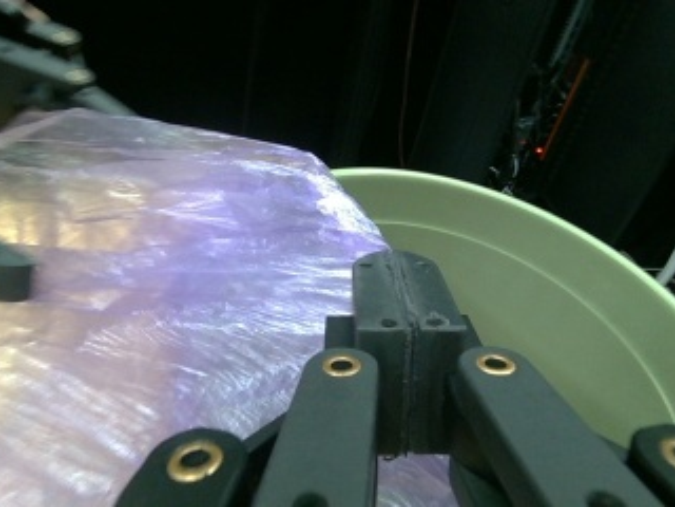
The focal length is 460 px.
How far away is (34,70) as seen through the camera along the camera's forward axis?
172 millimetres

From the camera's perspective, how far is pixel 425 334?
3.10 inches

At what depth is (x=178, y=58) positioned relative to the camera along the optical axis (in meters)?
1.309

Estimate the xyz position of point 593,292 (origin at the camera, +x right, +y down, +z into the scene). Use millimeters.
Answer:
(136, 21, 238)

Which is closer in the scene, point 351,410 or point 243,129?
point 351,410

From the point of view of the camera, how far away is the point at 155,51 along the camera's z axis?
1269 millimetres

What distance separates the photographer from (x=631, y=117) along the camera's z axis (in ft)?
5.004

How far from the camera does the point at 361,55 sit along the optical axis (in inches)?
57.77

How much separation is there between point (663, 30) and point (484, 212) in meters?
1.639

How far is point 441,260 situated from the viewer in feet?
0.929

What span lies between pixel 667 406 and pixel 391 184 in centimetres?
16.8

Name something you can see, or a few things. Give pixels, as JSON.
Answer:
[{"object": "bag", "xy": [148, 307]}]

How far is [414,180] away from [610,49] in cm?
184.3

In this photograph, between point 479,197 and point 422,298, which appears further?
point 479,197

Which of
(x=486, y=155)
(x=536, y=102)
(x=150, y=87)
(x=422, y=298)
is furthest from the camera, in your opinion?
(x=536, y=102)

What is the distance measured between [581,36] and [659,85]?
468 mm

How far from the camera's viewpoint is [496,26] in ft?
4.488

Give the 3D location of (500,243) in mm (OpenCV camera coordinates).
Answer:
(97, -6, 268)
